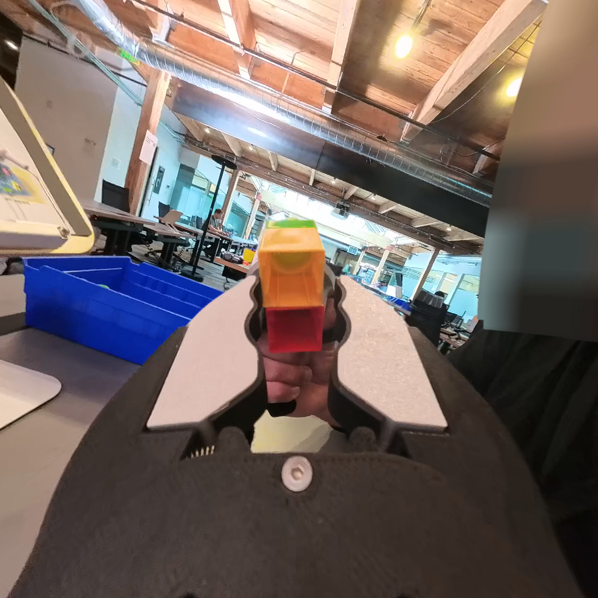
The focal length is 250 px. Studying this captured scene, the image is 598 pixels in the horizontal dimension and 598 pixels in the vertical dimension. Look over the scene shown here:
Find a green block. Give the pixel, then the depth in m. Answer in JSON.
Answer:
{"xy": [289, 224], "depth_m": 0.139}

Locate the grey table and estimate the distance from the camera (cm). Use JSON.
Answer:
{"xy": [64, 420], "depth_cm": 25.3}

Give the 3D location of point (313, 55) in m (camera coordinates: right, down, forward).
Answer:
(0.192, -3.164, 3.257)

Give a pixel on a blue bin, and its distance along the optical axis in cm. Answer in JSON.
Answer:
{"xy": [106, 301], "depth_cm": 34.9}

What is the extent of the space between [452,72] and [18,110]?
3747 mm

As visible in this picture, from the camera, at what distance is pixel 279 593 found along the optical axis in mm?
36

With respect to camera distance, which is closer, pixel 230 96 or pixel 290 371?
pixel 290 371

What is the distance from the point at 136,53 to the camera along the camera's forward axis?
3.272 metres

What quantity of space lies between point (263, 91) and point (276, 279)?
4.309 metres

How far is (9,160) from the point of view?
0.245 metres

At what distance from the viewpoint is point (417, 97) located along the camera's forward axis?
3.307 metres

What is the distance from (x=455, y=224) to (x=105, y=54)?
22.620ft

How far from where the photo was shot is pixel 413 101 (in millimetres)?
3381

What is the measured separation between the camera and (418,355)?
0.080 meters

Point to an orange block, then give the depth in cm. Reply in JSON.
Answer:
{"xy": [291, 275], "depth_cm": 12.1}

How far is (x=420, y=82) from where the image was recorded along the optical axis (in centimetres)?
306.8

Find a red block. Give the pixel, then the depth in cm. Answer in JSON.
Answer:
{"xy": [294, 330], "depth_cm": 13.6}

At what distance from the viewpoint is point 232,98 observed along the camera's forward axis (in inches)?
136.57

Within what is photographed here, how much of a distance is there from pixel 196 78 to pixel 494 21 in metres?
3.313

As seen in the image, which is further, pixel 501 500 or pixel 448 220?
pixel 448 220

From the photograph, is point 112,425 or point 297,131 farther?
point 297,131

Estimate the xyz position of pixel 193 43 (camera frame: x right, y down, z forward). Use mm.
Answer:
(-1478, -3582, 3516)
